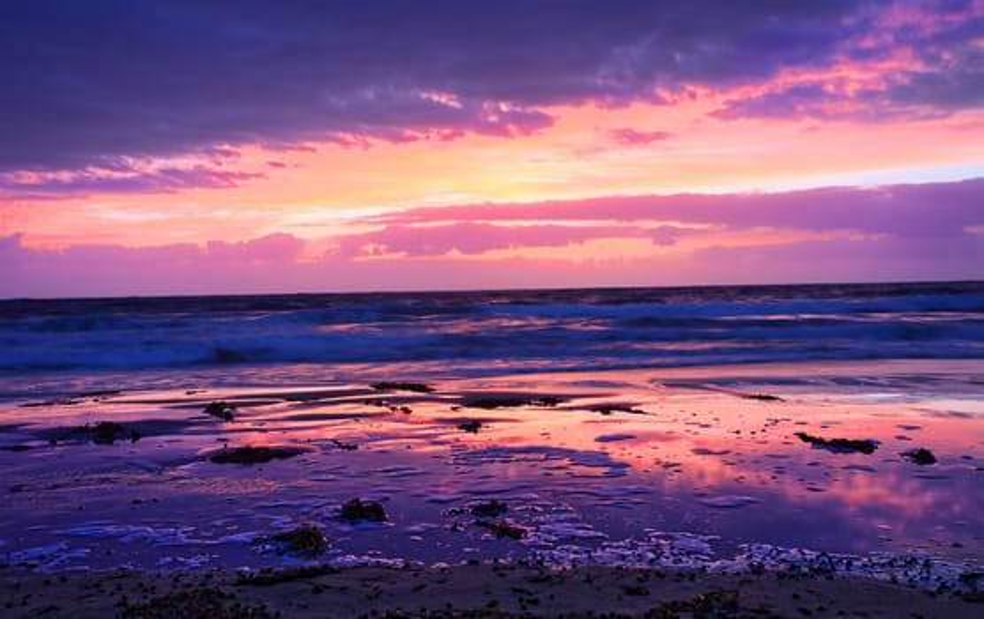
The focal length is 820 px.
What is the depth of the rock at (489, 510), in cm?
757.8
